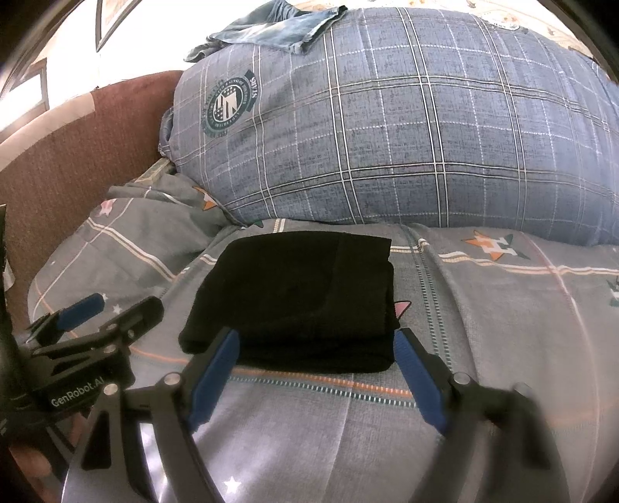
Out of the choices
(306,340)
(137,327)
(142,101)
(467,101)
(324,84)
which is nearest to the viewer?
(137,327)

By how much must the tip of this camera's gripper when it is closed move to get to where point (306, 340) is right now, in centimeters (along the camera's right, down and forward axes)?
(-0.8, 1.8, 4.1)

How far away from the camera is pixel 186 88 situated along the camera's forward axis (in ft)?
1.36

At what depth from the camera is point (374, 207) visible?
0.40 m

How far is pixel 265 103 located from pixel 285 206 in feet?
0.70

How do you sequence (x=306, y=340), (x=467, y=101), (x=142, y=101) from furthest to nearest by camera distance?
(x=142, y=101)
(x=467, y=101)
(x=306, y=340)

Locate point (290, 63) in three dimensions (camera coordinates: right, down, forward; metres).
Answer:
(-0.047, -0.385, 0.330)

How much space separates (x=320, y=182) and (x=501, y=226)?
336 millimetres

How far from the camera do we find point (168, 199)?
0.42m

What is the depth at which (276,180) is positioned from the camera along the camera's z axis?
0.42 meters

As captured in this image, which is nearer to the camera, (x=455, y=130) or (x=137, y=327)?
(x=137, y=327)

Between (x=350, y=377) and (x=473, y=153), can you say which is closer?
(x=350, y=377)

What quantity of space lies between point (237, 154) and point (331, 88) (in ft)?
0.74

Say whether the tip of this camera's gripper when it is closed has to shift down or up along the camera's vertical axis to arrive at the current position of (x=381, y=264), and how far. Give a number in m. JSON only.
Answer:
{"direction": "up", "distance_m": 0.038}

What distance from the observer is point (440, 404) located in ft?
0.20

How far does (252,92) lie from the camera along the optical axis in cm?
37.6

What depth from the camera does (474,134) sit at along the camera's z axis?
0.905ft

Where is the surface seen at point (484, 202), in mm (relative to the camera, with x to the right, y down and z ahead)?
(284, -107, 315)

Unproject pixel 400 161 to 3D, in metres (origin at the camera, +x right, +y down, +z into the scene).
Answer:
(0.137, -0.167, 0.338)

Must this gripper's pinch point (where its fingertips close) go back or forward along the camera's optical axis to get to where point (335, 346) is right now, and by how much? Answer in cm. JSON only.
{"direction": "forward", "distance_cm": 3.8}

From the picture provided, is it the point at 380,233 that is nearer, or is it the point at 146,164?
the point at 380,233

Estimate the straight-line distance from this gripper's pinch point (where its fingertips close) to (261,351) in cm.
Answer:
7.7

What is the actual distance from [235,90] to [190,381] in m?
0.53

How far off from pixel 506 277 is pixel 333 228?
292mm

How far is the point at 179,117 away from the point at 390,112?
0.49m

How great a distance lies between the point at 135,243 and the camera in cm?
35.0

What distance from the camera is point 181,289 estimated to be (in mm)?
338
